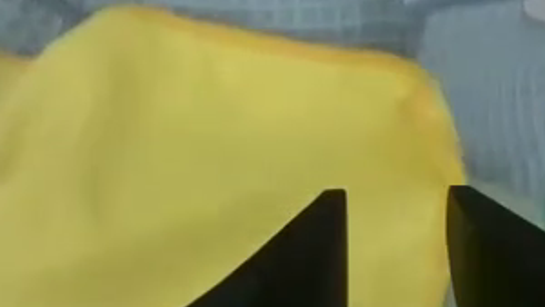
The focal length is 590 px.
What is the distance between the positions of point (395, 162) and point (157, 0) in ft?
0.294

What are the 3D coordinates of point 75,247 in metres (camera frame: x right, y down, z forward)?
(-0.051, 0.024, 0.162)

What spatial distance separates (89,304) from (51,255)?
0.016 metres

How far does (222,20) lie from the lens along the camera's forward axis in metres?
0.185

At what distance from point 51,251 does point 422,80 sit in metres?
0.114

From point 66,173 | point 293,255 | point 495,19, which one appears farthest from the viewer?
point 495,19

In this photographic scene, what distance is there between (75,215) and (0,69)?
0.048 metres

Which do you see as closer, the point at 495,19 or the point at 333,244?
the point at 333,244

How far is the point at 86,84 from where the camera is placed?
167mm

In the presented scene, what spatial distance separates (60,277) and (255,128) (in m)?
0.066

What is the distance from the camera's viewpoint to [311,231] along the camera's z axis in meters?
0.085

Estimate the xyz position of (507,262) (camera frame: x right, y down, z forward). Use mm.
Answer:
(30, 14, 74)

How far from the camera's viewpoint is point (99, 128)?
0.167m

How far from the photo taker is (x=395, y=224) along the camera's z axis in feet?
0.598

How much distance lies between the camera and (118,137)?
16.9 centimetres

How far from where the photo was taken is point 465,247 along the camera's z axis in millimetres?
90

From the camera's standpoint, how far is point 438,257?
184 mm

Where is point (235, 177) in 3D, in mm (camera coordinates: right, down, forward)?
(-10, 7, 177)

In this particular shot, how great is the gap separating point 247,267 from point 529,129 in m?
0.162

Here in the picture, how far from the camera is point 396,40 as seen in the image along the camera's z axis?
0.628 feet

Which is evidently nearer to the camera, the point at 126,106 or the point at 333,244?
the point at 333,244

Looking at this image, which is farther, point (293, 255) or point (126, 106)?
point (126, 106)

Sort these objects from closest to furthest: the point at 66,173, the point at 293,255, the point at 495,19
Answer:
the point at 293,255
the point at 66,173
the point at 495,19
